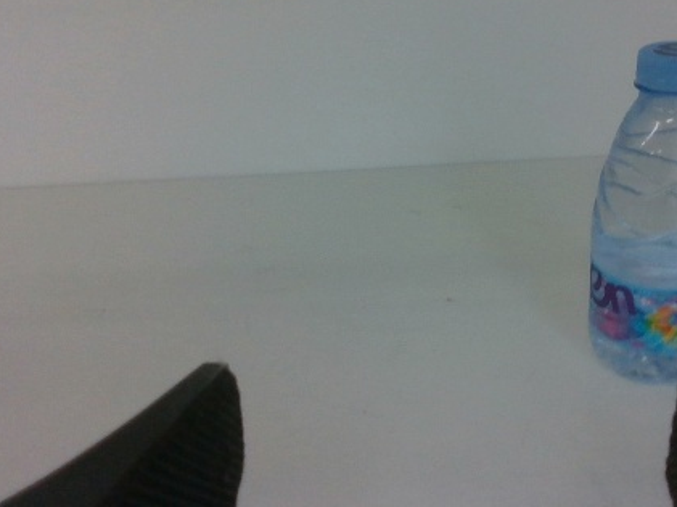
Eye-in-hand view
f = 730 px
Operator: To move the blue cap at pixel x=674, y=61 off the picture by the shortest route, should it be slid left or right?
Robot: right
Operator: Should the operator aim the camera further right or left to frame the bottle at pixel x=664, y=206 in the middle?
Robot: right
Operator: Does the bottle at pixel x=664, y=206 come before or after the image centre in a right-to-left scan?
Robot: before
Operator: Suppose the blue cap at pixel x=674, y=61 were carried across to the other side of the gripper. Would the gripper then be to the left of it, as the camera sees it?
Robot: no
